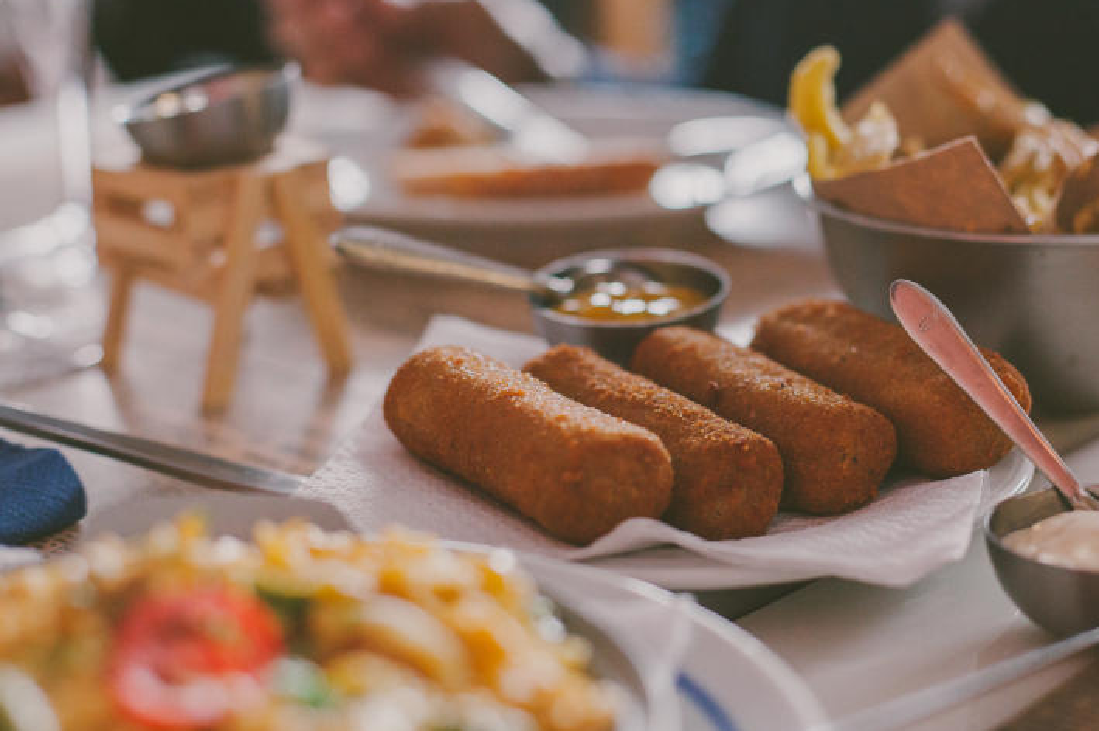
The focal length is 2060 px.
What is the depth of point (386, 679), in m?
0.457
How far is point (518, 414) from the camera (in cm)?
60.6
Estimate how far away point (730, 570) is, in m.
0.567
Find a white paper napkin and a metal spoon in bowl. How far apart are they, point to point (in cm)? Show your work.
White paper napkin: pixel (785, 549), depth ≈ 57.1 cm
Metal spoon in bowl: pixel (1000, 400), depth ≈ 60.8 cm
Gap in the image plane ≈ 7.6 cm
Depth gap = 60.8 − 57.1 = 3.7 cm
Total distance = √(gap in the image plane² + depth gap²) = √(7.6² + 3.7²) = 8.5 cm
